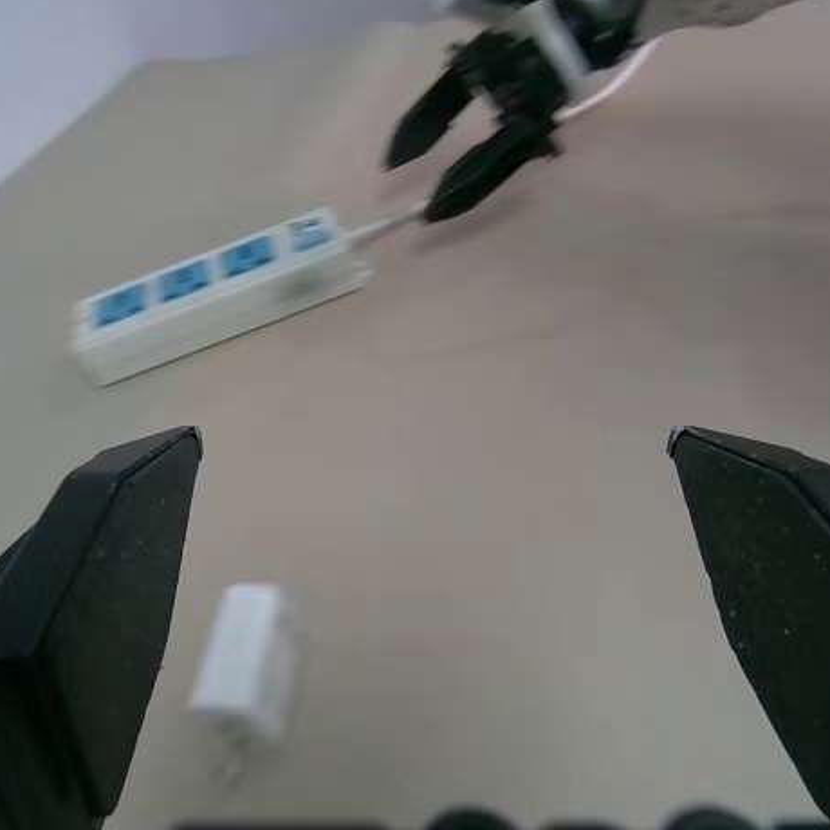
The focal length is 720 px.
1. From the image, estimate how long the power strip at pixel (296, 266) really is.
About 18 cm
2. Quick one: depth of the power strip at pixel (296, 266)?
About 41 cm
